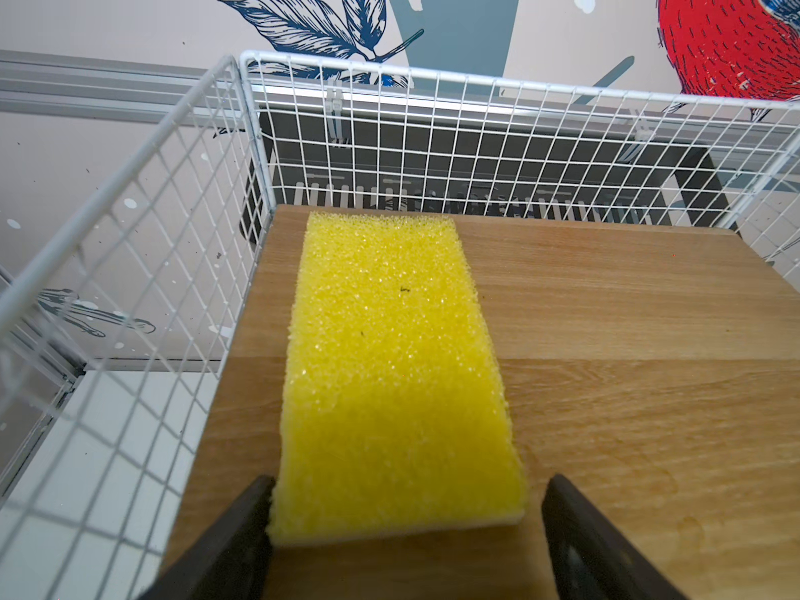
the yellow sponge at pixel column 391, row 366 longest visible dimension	115 millimetres
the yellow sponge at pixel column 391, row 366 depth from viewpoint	107 millimetres
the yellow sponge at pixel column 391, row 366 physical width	67 millimetres
